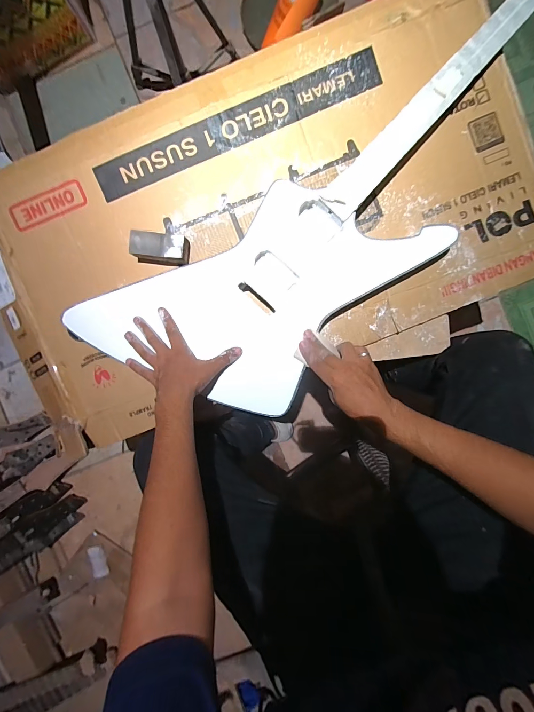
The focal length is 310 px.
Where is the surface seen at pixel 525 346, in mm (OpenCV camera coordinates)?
(385, -15, 455)

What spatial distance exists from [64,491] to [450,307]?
45.88 inches

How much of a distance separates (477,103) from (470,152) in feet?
0.257

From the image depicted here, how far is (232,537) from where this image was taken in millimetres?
414

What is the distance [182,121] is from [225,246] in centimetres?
21.6

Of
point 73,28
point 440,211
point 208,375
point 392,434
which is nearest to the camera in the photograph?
point 392,434

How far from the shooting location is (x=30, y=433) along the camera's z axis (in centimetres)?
94.3

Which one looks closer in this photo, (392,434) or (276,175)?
(392,434)

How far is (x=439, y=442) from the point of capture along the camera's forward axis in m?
0.378

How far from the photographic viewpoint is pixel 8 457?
91.1cm

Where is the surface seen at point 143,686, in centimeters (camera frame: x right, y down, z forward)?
(-8.9, 23.9, 22.1)

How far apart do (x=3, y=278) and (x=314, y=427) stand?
0.838 meters

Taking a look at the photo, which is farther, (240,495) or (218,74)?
(218,74)

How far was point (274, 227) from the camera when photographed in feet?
1.640

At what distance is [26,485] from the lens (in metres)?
0.922

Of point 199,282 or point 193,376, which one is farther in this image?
point 199,282

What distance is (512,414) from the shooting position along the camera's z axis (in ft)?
1.381

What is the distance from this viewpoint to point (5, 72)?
0.897 m

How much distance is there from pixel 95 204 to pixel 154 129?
0.161 meters

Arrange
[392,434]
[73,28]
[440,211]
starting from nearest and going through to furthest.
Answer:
[392,434]
[440,211]
[73,28]

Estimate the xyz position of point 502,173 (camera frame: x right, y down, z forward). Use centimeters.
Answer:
(40.1, -31.1, 52.1)

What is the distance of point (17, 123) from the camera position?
95.5cm

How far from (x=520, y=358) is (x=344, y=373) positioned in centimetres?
25.5
